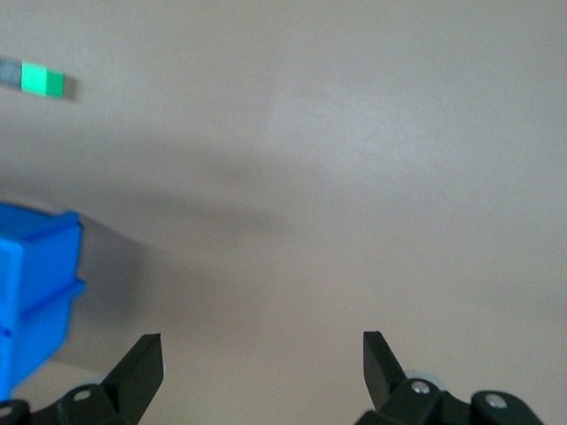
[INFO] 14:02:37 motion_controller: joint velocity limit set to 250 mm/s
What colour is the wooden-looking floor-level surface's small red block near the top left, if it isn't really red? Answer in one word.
Green
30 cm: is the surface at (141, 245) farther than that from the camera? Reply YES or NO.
YES
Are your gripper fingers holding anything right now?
No, there is nothing between the gripper fingers.
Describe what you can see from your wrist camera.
I'm looking at a mostly empty, plain greyish-beige surface with soft shadows on it. A small green block sits beside a grey one at the upper left edge, and part of a blue plastic container shows below them. Two black gripper fingers reach in from the bottom of the view.
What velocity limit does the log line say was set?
The log line says the limit was set to 250 mm/s.
